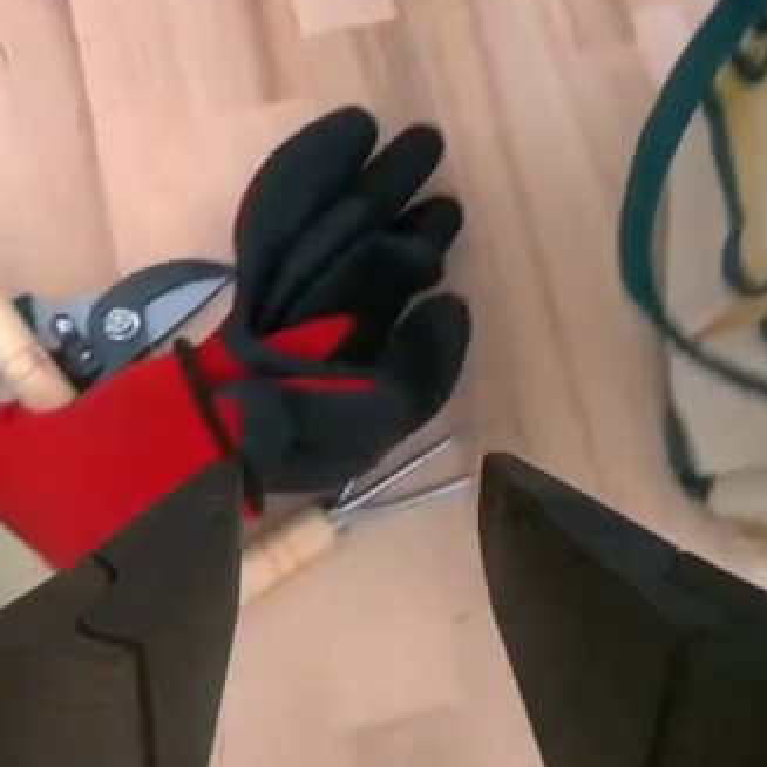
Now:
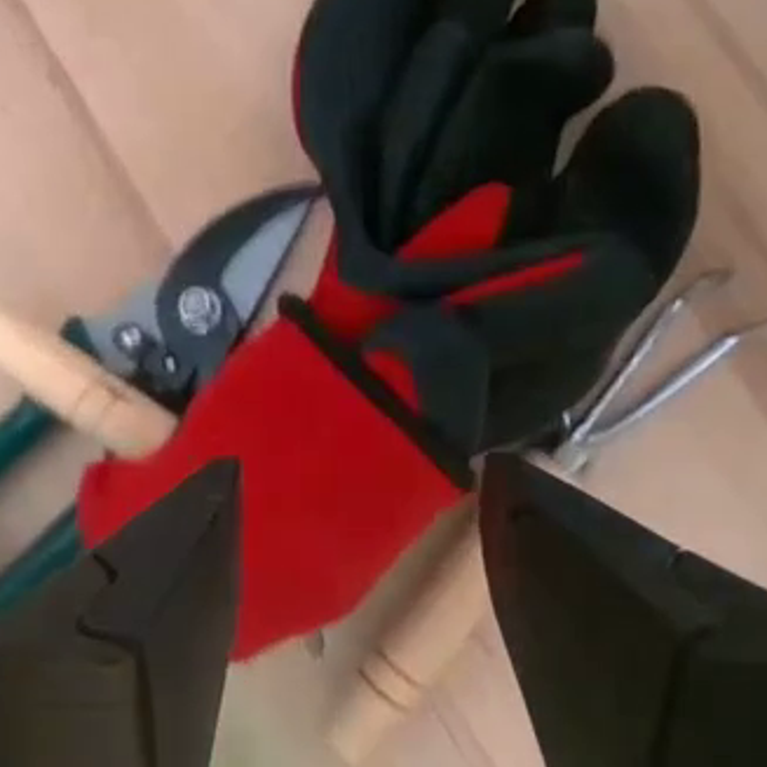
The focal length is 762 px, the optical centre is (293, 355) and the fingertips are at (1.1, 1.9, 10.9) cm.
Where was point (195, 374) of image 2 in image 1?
[102, 368]
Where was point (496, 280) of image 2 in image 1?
[316, 380]
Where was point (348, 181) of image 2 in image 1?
[251, 279]
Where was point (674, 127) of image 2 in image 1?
[457, 330]
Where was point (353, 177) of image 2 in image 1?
[255, 278]
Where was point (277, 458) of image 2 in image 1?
[135, 443]
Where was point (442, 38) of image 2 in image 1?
[349, 209]
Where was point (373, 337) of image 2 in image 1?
[226, 388]
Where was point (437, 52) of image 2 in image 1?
[342, 217]
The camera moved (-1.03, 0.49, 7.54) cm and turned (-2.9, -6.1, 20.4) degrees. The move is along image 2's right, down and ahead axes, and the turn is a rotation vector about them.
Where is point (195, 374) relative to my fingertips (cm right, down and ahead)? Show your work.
In image 1: (102, 368)
Lens distortion: small
Corrected for the turn = (102, 368) rotated by (2.9, 6.1, -20.4) degrees = (194, 381)
Parallax in y = 381 - 374 = 7 px, too small to triangulate
Depth: about 21.3 cm
Right of the camera = (x - centre x) * depth / focal length = (195 - 293) * 21.3 / 762 = -2.7 cm
Down from the camera = (y - centre y) * depth / focal length = (374 - 355) * 21.3 / 762 = 0.5 cm
Offset = (right, down, depth) - fingertips = (-2.7, 0.5, 21.3) - (1.1, 1.9, 10.9) = (-3.8, -1.4, 10.4) cm
Is that point where the fingertips would close? no
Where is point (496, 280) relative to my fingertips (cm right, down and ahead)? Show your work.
In image 1: (316, 380)
Lens distortion: small
Corrected for the turn = (316, 380) rotated by (2.9, 6.1, -20.4) degrees = (397, 318)
Parallax in x = 397 - 496 = -99 px
Pixels from centre = 397 - 293 = 104 px
Depth = (focal length * move right - pixels from centre * move ahead) / parallax = (762 * (-1.03) - 104 * 7.54) / (-99) = (-784.86 - 784.16) / (-99) = -1569.02 / (-99) = 15.8 cm
Right of the camera = (x - centre x) * depth / focal length = (496 - 293) * 15.8 / 762 = 4.2 cm
Down from the camera = (y - centre y) * depth / focal length = (280 - 355) * 15.8 / 762 = -1.6 cm
Offset = (right, down, depth) - fingertips = (4.2, -1.6, 15.8) - (1.1, 1.9, 10.9) = (3.1, -3.5, 4.9) cm
Is that point where the fingertips would close? no
